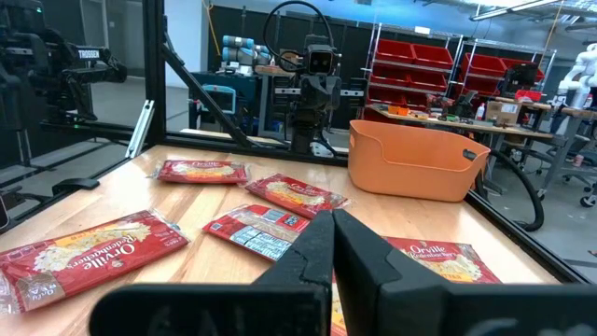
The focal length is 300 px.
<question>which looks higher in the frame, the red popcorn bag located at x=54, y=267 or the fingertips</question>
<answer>the fingertips</answer>
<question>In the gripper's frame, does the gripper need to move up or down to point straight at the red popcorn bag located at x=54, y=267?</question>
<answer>down</answer>
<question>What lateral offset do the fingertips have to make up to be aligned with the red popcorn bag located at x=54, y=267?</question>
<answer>252 mm to the left</answer>
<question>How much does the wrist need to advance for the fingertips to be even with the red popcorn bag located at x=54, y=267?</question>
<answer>approximately 145 mm</answer>
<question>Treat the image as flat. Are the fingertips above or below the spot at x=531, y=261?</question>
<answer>above</answer>
